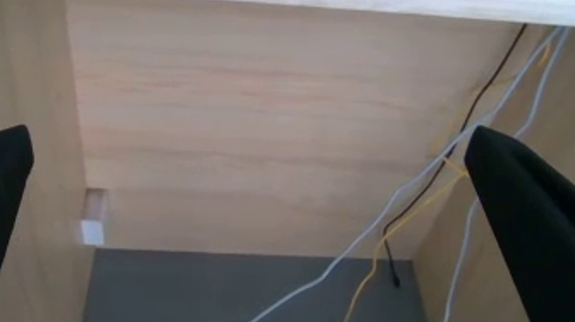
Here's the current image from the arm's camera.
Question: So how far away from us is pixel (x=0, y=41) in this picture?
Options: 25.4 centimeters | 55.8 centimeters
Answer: 55.8 centimeters

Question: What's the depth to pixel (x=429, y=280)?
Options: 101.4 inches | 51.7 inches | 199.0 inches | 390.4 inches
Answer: 51.7 inches

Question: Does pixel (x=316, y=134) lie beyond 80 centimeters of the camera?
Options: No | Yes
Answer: Yes

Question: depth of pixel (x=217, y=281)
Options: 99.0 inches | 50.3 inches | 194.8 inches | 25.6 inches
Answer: 50.3 inches

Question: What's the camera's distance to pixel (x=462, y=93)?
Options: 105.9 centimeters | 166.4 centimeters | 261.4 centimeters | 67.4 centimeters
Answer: 105.9 centimeters

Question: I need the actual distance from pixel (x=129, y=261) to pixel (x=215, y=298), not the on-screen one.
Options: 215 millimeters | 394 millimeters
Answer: 215 millimeters

